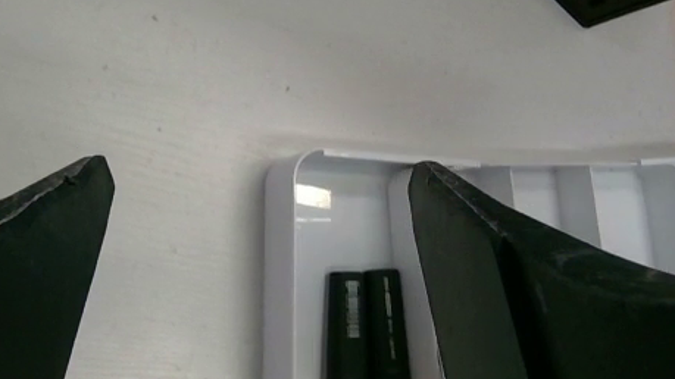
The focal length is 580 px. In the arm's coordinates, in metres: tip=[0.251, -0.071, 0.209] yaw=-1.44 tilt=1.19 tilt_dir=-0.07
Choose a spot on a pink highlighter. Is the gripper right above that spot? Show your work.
Pink highlighter: at (388, 365)
Where the gripper would land: (117, 218)
Offset right in the picture: about 0.163 m
Offset up in the picture: about -0.084 m
Picture right, in the arm's axes = (cos(yaw), sin(yaw)) = (cos(-1.44), sin(-1.44)) = (0.130, -0.991)
Picture up, in the arm's axes = (-sin(yaw), cos(yaw)) = (0.991, 0.130)
Move = offset right * picture right + offset up * picture up = 0.163 * (0.130, -0.991) + (-0.084) * (0.991, 0.130) = (-0.062, -0.172) m
Goal = tip + move = (0.251, -0.071) + (-0.062, -0.172) = (0.189, -0.243) m
Length of the move = sqrt((-0.062)^2 + (-0.172)^2) = 0.183 m
Lined up (within 0.02 m)? 0.183 >= 0.02, so no
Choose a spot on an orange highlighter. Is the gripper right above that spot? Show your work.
Orange highlighter: at (346, 328)
Where the gripper would land: (117, 218)
Offset right in the picture: about 0.135 m
Offset up in the picture: about -0.061 m
Picture right, in the arm's axes = (cos(yaw), sin(yaw)) = (cos(-1.44), sin(-1.44)) = (0.130, -0.991)
Picture up, in the arm's axes = (-sin(yaw), cos(yaw)) = (0.991, 0.130)
Move = offset right * picture right + offset up * picture up = 0.135 * (0.130, -0.991) + (-0.061) * (0.991, 0.130) = (-0.043, -0.142) m
Goal = tip + move = (0.251, -0.071) + (-0.043, -0.142) = (0.208, -0.213) m
Length of the move = sqrt((-0.043)^2 + (-0.142)^2) = 0.148 m
Lined up (within 0.02 m)? 0.148 >= 0.02, so no
